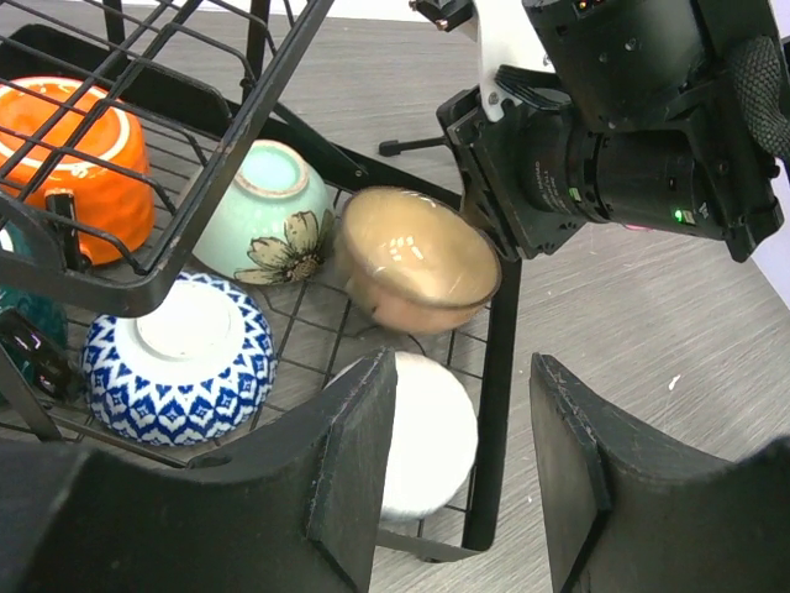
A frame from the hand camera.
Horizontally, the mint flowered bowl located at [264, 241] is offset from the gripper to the left.
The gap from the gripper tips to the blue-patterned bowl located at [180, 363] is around 223 millimetres.
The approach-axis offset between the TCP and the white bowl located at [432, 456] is 54 millimetres.
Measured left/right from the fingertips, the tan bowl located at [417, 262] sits 39 millimetres left.
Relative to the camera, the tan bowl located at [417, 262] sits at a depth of 440 millimetres.
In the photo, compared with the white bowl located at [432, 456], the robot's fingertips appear higher.
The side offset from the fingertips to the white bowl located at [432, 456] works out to 20 millimetres left.
